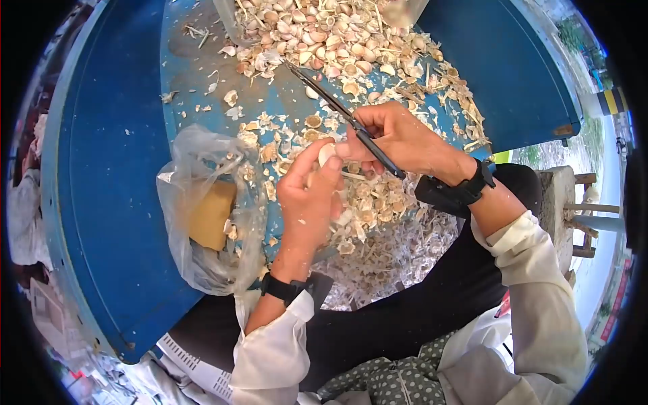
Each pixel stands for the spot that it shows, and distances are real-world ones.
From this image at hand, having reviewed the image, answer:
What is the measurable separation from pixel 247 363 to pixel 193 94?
44.4 centimetres

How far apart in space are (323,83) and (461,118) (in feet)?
0.929

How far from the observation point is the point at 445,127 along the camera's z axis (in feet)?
1.081

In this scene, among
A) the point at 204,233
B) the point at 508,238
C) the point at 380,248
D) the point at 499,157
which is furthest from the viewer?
the point at 499,157

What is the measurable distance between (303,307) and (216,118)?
328mm

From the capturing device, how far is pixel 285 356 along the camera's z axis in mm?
190

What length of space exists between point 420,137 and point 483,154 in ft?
0.927

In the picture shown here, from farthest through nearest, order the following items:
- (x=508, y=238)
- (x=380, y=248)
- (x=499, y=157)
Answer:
(x=499, y=157), (x=380, y=248), (x=508, y=238)

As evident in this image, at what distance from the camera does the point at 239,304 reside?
236 mm

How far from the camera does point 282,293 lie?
0.222m

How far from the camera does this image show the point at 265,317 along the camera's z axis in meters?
0.216

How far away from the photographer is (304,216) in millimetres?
222

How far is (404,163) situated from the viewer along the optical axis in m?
0.187

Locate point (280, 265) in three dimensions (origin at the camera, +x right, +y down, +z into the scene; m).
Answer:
(-0.050, 0.073, 0.227)

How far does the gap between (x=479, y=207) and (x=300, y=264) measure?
9.02 inches

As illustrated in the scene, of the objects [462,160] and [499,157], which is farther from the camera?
[499,157]

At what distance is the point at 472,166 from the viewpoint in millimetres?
178

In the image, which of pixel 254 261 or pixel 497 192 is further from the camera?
pixel 254 261

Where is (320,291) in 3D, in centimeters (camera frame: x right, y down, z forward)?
(-0.5, 12.7, 27.4)

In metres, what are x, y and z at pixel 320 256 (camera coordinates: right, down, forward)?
(-0.006, 0.083, 0.310)

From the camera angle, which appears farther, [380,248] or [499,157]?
[499,157]

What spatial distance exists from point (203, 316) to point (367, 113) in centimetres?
35.1

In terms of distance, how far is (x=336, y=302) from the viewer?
0.600 m
